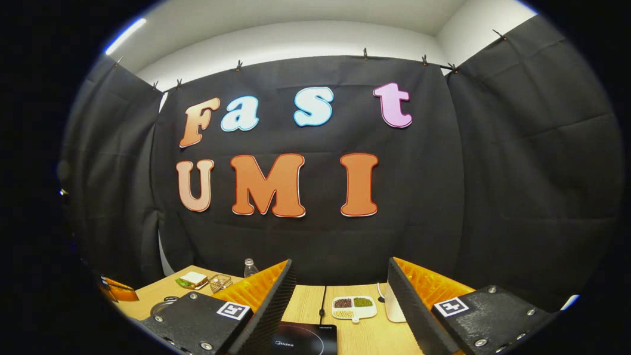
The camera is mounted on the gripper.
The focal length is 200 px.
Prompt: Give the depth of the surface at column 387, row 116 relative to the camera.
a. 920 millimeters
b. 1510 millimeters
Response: a

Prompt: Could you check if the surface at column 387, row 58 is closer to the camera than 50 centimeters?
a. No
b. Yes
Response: a

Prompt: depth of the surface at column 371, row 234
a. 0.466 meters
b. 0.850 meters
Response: b

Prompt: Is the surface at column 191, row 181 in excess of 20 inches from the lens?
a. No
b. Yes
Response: b

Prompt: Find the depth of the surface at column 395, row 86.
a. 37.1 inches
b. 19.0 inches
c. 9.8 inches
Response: a

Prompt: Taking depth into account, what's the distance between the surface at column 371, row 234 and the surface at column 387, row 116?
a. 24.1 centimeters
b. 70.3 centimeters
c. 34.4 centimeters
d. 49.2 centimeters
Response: b

